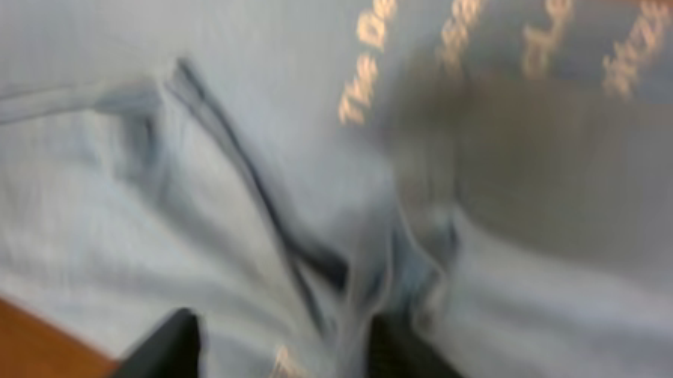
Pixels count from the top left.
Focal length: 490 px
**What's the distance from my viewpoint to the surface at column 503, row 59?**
13.7 cm, roughly.

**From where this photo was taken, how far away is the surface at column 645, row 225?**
Depth: 14.5 cm.

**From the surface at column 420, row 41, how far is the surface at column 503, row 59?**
Close to 2.3 cm.

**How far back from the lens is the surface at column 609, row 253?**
That's 14.8 cm.

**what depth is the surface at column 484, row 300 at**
Depth: 16.1 cm.

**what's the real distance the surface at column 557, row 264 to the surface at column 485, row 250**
Close to 2.0 cm.

